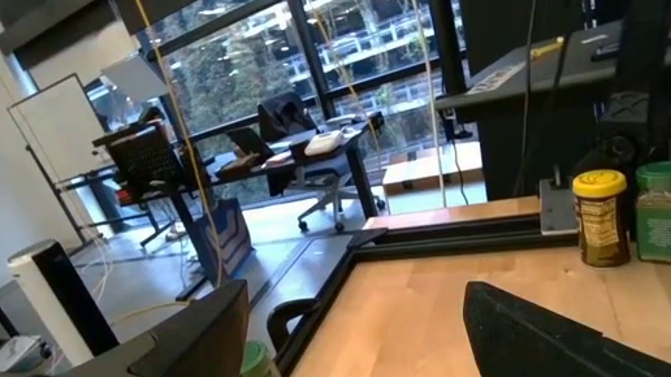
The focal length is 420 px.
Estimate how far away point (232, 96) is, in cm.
361.9
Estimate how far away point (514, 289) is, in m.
0.514
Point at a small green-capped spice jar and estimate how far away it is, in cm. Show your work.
Location: (665, 187)
Edges: (664, 161), (664, 261)
Apparent span = 261 - 161 = 100 px
True span ~ 11.1 cm
Distance from the camera = focal length * true span / apparent span = 420 * 11.1 / 100 = 46.6 cm
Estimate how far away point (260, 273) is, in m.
2.916
